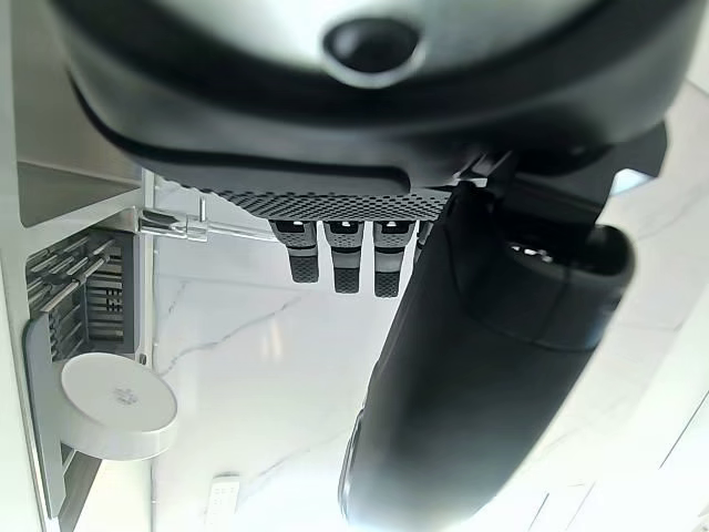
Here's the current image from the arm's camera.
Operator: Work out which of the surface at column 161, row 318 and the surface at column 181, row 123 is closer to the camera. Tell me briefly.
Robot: That's the surface at column 181, row 123.
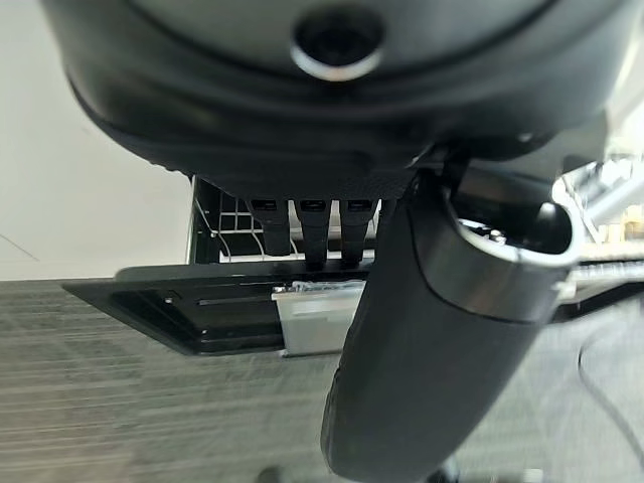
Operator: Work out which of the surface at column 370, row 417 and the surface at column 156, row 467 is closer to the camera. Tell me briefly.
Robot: That's the surface at column 370, row 417.
